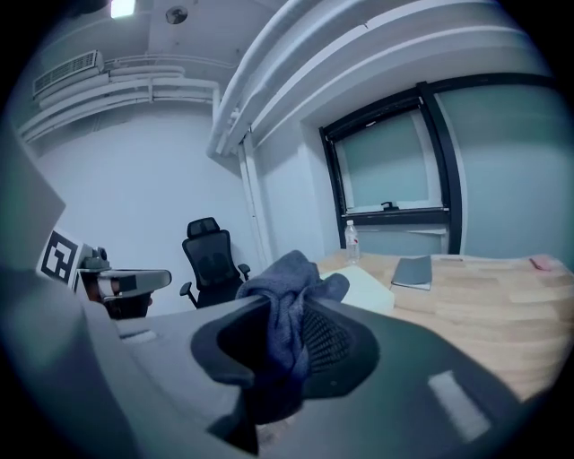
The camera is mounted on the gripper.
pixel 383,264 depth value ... 59 cm.
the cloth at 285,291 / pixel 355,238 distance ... 67 cm.
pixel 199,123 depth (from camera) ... 139 cm.
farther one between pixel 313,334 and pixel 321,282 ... Pixel 321,282.
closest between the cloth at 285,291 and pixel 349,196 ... The cloth at 285,291.
